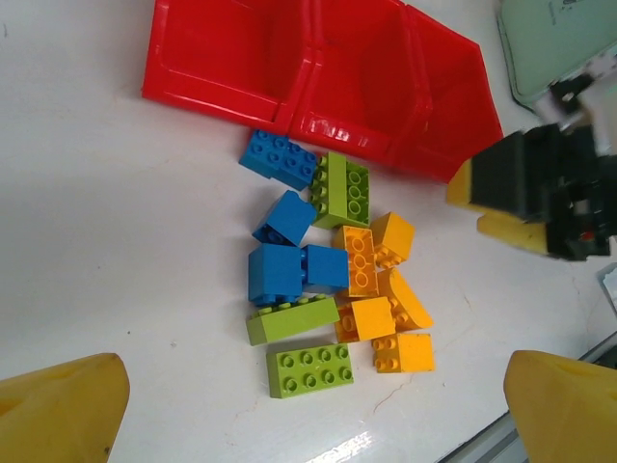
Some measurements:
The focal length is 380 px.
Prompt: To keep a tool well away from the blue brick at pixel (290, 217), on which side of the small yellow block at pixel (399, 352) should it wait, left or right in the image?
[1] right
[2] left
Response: [1] right

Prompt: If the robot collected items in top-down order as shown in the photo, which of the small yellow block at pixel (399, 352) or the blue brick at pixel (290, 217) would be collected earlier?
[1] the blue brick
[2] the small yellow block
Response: [1] the blue brick

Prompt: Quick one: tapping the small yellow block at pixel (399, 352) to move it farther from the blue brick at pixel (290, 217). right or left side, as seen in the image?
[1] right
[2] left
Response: [2] left

